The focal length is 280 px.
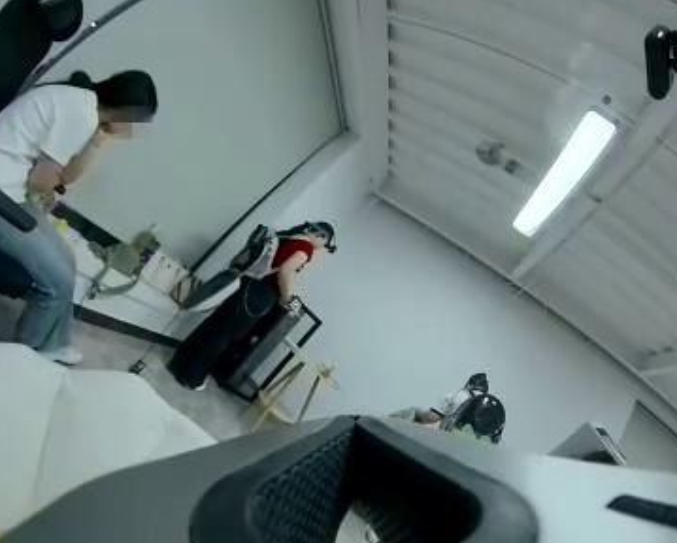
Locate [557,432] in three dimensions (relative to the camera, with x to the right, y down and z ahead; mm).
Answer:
(2030, 1498, 2000)

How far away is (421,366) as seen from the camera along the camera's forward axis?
241.6 cm

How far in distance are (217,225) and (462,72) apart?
2019 millimetres

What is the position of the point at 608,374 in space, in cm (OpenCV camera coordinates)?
(274.9, 103.5, 210.7)

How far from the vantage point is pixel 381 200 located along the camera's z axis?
10.391ft

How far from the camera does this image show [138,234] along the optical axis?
1.523m

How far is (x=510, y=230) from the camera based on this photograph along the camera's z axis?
239.6cm

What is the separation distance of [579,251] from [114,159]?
3.221 meters

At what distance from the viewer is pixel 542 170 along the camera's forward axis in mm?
1700

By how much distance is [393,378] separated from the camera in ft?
7.875

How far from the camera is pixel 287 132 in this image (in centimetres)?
202.1

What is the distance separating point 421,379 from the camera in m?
2.371

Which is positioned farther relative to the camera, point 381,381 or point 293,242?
point 381,381

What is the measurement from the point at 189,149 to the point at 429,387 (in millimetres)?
2560

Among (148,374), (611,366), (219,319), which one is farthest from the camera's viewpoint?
(611,366)

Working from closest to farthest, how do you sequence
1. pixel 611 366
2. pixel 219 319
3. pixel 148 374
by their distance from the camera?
1. pixel 148 374
2. pixel 219 319
3. pixel 611 366

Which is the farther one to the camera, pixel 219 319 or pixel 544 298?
pixel 544 298

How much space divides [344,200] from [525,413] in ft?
8.860

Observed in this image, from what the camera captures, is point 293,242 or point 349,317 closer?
point 293,242

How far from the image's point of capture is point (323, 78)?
1.924m

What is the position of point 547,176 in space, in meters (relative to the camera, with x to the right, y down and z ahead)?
(1.184, -0.556, 1.351)

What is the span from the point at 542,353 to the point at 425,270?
1.435 m

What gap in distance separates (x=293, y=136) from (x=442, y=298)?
77.66 inches
